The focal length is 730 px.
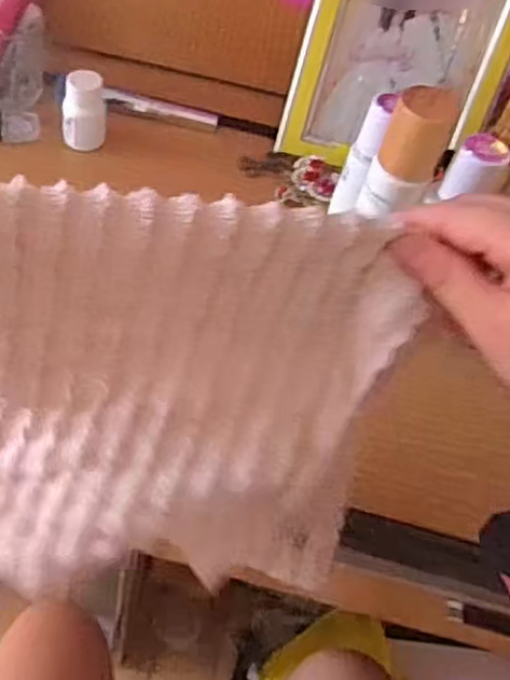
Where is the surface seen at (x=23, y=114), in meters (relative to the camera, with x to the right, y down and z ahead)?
(-0.216, -0.210, 0.638)

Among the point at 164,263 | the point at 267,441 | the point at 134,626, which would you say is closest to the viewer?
the point at 164,263

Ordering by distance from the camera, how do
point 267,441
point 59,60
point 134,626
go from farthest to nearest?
point 134,626
point 59,60
point 267,441

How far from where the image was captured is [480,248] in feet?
1.009

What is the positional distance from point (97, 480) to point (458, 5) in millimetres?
483

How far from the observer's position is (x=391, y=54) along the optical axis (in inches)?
24.58

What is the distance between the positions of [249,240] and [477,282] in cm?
9.4

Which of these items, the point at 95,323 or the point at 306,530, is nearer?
the point at 95,323

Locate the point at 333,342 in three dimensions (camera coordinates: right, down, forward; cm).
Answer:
(3.5, 0.0, 34.8)

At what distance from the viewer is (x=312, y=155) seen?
650 millimetres

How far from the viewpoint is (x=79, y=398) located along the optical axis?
0.360 m

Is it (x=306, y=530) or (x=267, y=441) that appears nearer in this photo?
(x=267, y=441)

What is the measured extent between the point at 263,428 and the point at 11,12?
0.447m

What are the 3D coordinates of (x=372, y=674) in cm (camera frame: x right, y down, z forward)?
(10.0, 29.5, 70.5)

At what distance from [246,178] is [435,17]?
0.685ft

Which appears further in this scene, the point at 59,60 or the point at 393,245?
the point at 59,60

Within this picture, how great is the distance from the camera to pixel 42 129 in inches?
25.71

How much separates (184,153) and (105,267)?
393 millimetres

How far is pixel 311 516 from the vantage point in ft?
1.598

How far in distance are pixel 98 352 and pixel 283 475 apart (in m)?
0.107

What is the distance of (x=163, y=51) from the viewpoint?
2.319 feet

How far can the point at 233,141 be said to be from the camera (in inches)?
26.41

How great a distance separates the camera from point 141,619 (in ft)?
3.404
